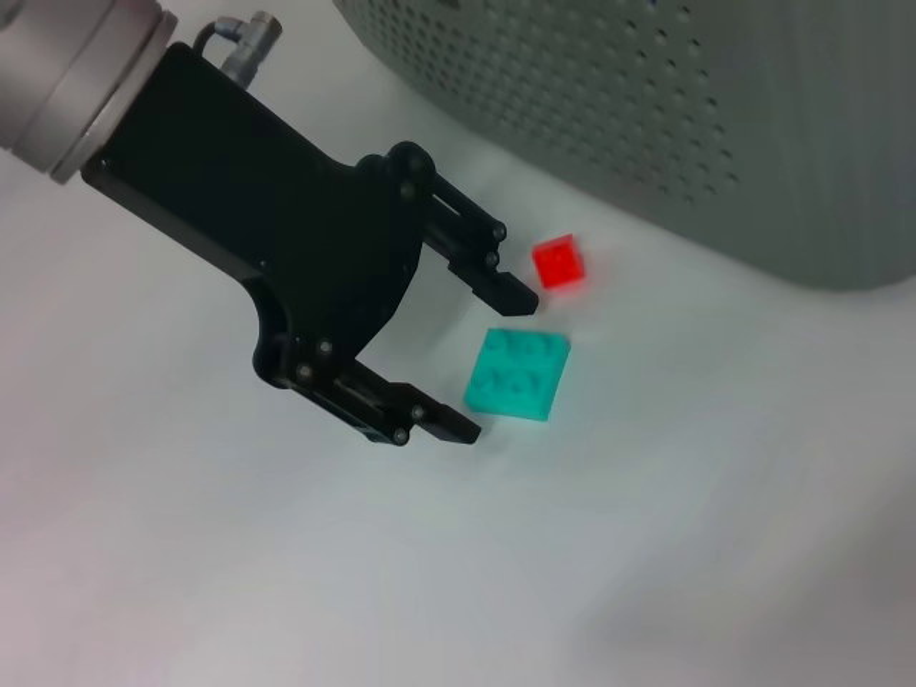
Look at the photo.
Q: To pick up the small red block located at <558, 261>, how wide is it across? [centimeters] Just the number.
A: 1.7
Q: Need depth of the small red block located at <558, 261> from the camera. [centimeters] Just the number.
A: 32.8
